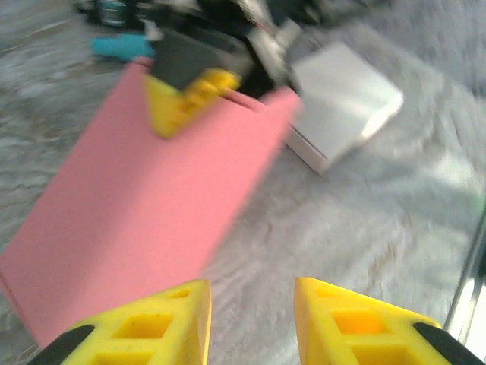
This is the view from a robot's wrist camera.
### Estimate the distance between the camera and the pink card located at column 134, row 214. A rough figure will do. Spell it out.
Nineteen centimetres

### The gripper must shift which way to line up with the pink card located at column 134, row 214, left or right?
Left

